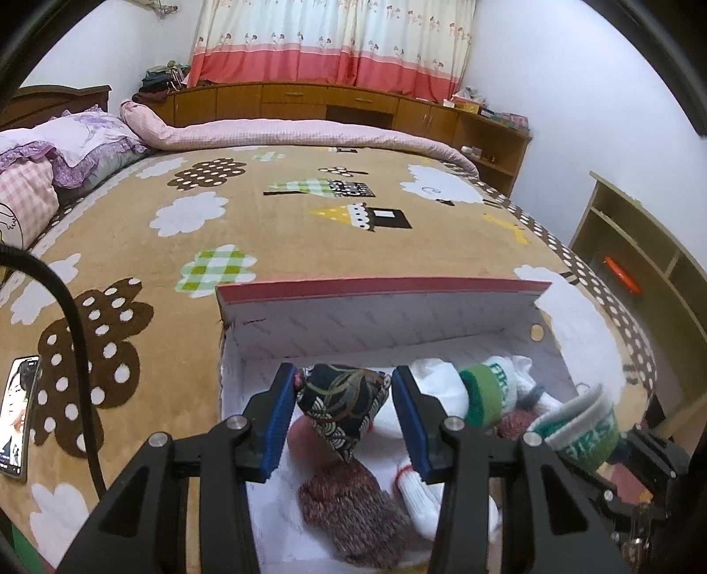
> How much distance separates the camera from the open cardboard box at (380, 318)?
The open cardboard box at (380, 318) sits about 0.20 m away.
